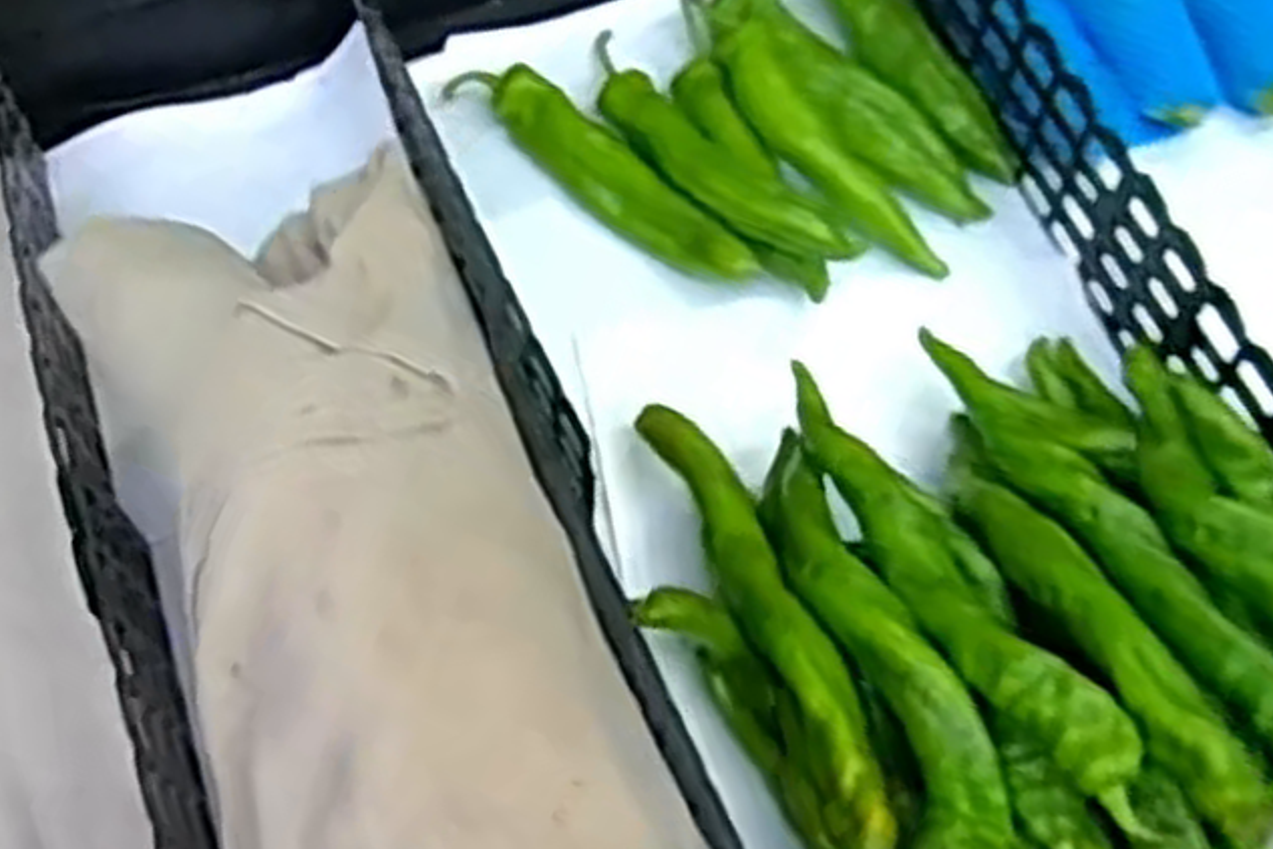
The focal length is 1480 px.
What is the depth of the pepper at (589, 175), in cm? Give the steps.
Edge pixels: (483, 73), (730, 284)
True span ≈ 19.5 cm
Apparent span = sqrt((730 - 483)^2 + (284 - 73)^2) = 325 px
Depth = focal length * true span / apparent span = 1480 * 19.5 / 325 = 88.8 cm
